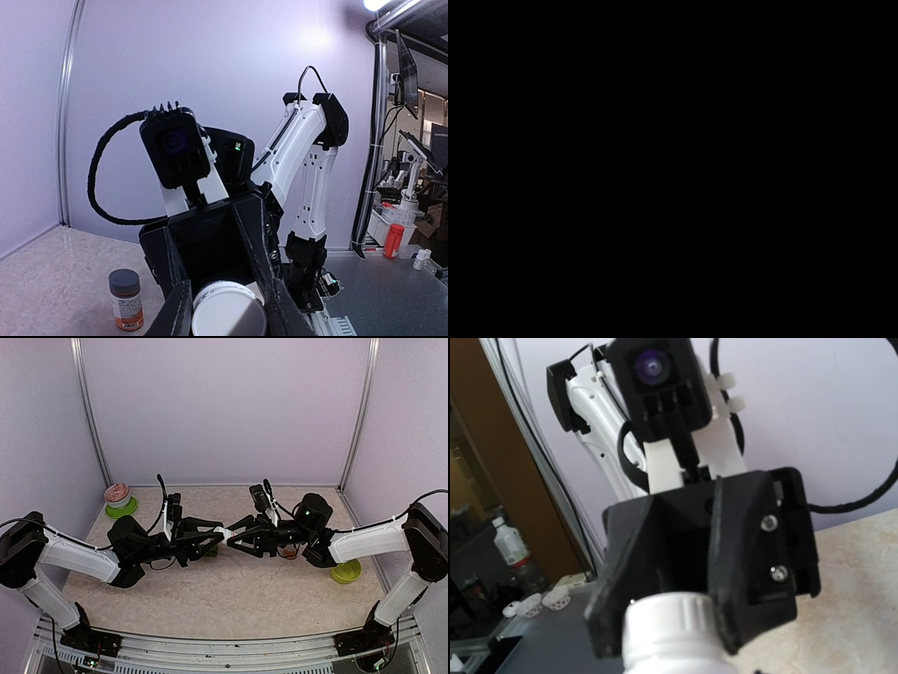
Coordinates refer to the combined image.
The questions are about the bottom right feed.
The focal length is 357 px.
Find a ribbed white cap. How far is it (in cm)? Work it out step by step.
Location: (673, 623)
Edges: (666, 594), (672, 656)
Size in the image = √((672 − 666)² + (656 − 594)²) = 62 px
Physical size ≈ 1.6 cm
Depth = focal length × physical size ÷ size in the image = 357 × 1.6 ÷ 62 = 9.2 cm
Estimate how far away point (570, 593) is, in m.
0.848
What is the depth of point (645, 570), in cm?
13.0
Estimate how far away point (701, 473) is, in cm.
18.0
